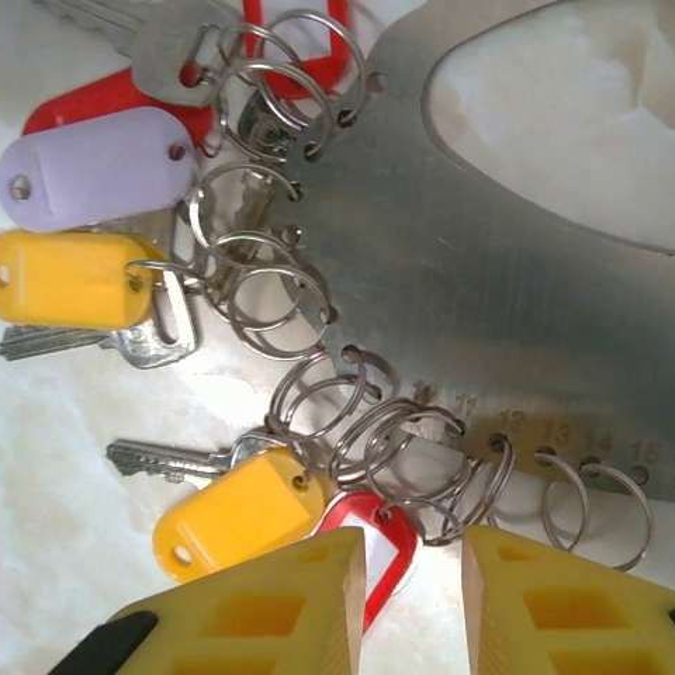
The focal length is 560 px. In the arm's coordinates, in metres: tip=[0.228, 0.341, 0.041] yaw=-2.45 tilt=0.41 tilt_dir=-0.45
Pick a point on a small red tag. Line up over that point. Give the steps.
Small red tag: at (380, 551)
Where the gripper would land: (437, 490)
Gap right in the picture ~ -0.012 m
Gap up in the picture ~ -0.013 m
Picture right, in the arm's axes = (cos(yaw), sin(yaw)) = (cos(-2.45), sin(-2.45)) = (-0.770, -0.638)
Picture up, in the arm's axes = (-sin(yaw), cos(yaw)) = (0.638, -0.770)
Move = gap right * picture right + gap up * picture up = -0.012 * (-0.770, -0.638) + (-0.013) * (0.638, -0.770) = (0.001, 0.018) m
New position = tip + move = (0.228, 0.341) + (0.001, 0.018) = (0.229, 0.359) m
Distance to move = sqrt(0.001**2 + 0.018**2) = 0.018 m
Lined up already (within 0.02 m)? 0.018 < 0.02, so yes
